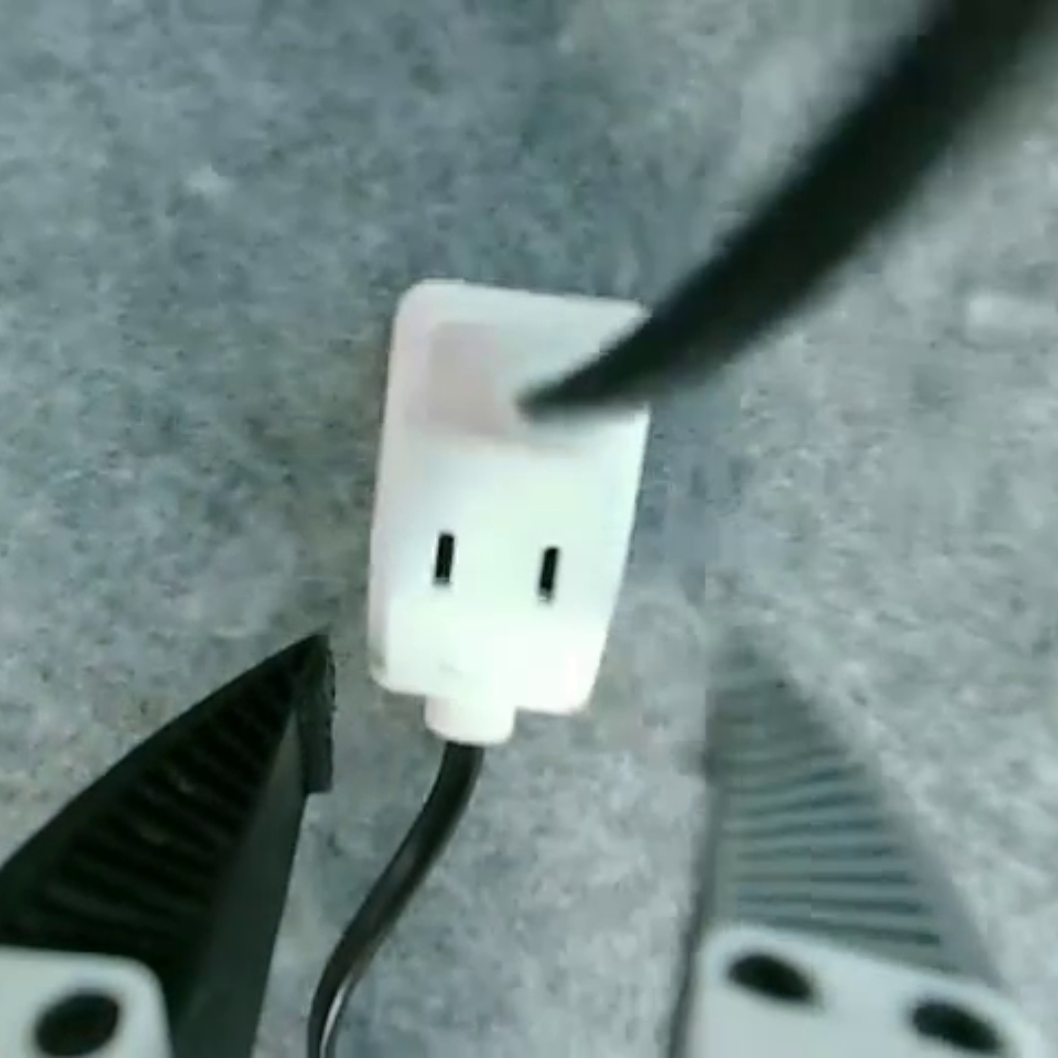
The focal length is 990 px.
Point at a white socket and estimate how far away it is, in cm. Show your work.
Location: (499, 554)
Edges: (375, 502), (632, 533)
Apparent size = sqrt((632 - 375)^2 + (533 - 502)^2) = 259 px
Real size: about 3.1 cm
Distance from the camera = focal length * real size / apparent size = 990 * 3.1 / 259 = 11.8 cm
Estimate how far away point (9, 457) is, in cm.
16.8
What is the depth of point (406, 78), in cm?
14.1
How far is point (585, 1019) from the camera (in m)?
0.16
